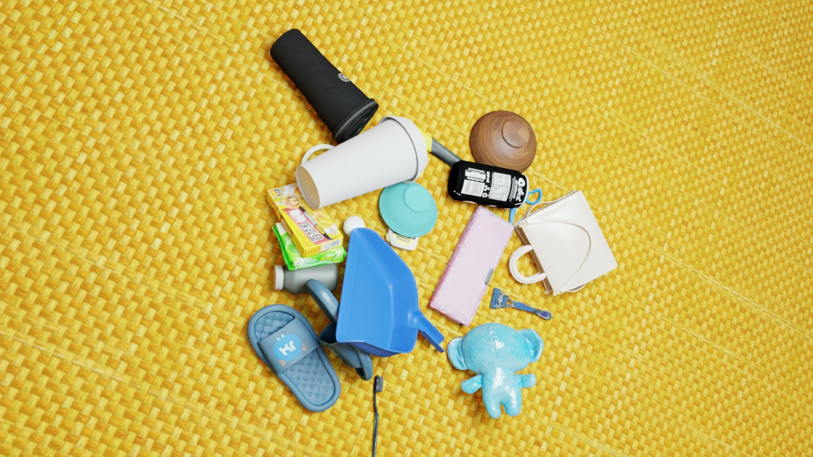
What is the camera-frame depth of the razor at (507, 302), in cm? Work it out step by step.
Edge pixels: (490, 300), (551, 313)
True size across the line of sight ≈ 12.6 cm
Size in pixels = √((551 - 490)² + (313 - 300)²) = 62 px
Focal length ≈ 580 px
Distance from the camera = focal length × true size / size in pixels = 580 × 12.6 / 62 = 117.9 cm
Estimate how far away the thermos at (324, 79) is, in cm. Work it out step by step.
Edge pixels: (275, 41), (362, 128)
True size across the line of sight ≈ 23.1 cm
Size in pixels = √((362 - 275)² + (128 - 41)²) = 123 px
Distance from the camera = focal length × true size / size in pixels = 580 × 23.1 / 123 = 108.9 cm
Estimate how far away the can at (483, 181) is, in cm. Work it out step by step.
Edge pixels: (448, 178), (527, 193)
True size across the line of sight ≈ 16.0 cm
Size in pixels = √((527 - 448)² + (193 - 178)²) = 80 px
Distance from the camera = focal length × true size / size in pixels = 580 × 16.0 / 80 = 116.0 cm
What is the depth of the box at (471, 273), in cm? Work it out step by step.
Edge pixels: (496, 214), (446, 317)
True size across the line of sight ≈ 22.6 cm
Size in pixels = √((496 - 446)² + (317 - 214)²) = 114 px
Distance from the camera = focal length × true size / size in pixels = 580 × 22.6 / 114 = 115.0 cm
